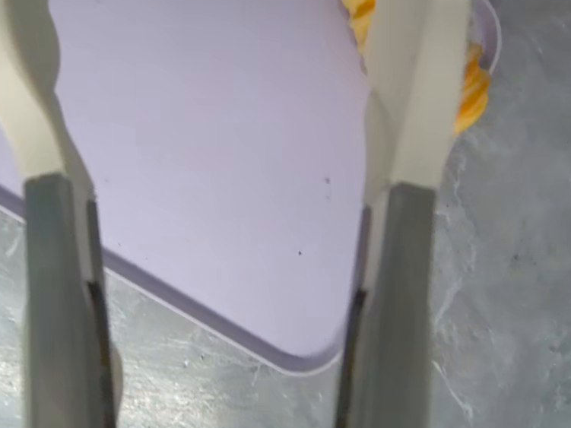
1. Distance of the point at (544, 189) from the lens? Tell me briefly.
That's 15.3 in.
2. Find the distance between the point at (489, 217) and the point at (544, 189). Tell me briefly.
Looks like 1.8 in.
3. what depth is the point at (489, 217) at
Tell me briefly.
I'd estimate 15.0 in.
